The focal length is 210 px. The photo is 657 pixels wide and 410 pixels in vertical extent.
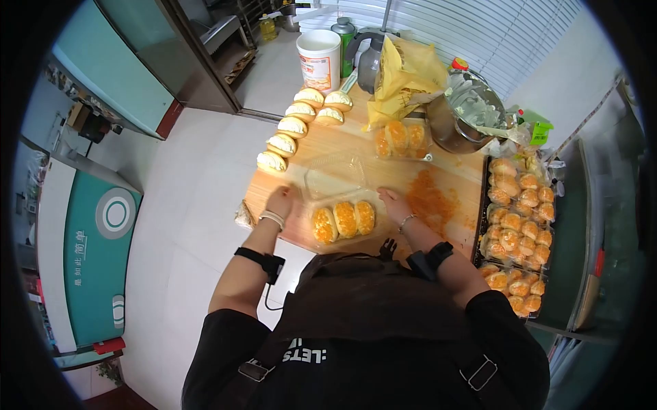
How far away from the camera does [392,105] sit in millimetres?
533

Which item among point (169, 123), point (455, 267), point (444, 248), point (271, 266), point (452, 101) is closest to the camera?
point (455, 267)

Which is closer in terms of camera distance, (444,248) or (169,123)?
(444,248)

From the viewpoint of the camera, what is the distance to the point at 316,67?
0.526 meters

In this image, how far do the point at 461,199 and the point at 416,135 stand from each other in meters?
0.258

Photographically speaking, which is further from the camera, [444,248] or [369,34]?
[369,34]

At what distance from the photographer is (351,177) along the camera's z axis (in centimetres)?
60.6

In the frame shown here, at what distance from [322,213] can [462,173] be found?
0.480 meters

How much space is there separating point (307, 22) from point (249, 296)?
2.709ft

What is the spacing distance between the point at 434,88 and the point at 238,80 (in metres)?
1.755

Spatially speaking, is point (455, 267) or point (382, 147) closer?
point (455, 267)

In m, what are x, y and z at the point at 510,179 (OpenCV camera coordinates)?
(0.583, -0.074, 0.503)

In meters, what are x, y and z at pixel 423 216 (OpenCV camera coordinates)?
(0.266, 0.041, 0.582)

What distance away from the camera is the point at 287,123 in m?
0.603

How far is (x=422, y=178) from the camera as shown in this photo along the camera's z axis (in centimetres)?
59.6

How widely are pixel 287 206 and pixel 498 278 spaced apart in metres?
0.638

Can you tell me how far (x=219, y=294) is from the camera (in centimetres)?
31.0

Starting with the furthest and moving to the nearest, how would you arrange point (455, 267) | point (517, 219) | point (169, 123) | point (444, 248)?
1. point (169, 123)
2. point (517, 219)
3. point (444, 248)
4. point (455, 267)

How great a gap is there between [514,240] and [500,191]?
0.169 meters

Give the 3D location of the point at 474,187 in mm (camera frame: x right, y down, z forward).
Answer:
(479, -49, 593)

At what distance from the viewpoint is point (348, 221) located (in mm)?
535

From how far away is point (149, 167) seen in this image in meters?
1.389

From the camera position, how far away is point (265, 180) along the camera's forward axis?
0.599 meters
